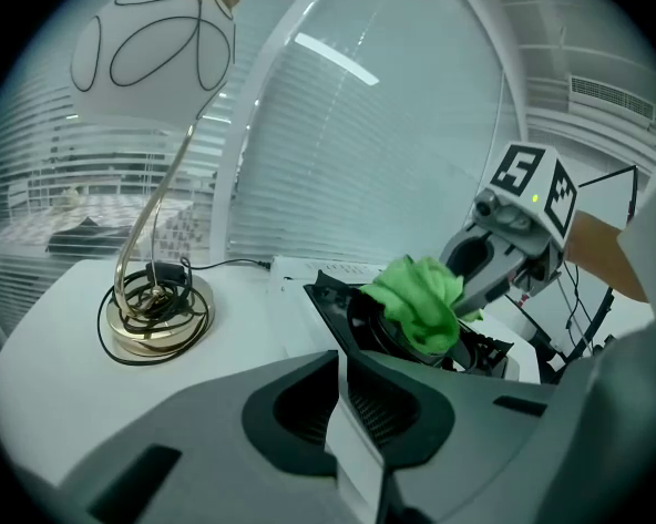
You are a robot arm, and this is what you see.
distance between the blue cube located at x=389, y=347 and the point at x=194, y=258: No blue cube visible.
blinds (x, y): x=342, y=151
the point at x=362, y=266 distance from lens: 12.5 inches.
